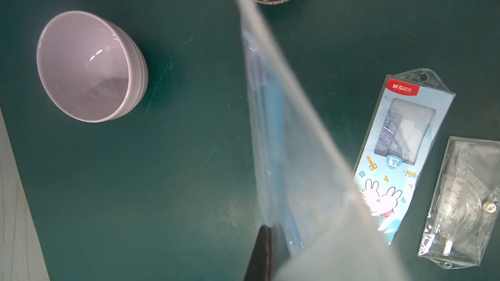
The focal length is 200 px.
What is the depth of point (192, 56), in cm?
27.2
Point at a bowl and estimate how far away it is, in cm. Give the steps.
Location: (91, 64)
Opposite edges: (55, 103), (123, 31)
Size in the image = √((123 - 55)² + (103 - 31)²) = 99 px
Real size ≈ 12.0 cm
Depth = focal length · real size / size in the image = 200 · 12.0 / 99 = 24.2 cm
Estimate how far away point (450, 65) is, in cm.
24.4
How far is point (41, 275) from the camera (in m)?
0.368
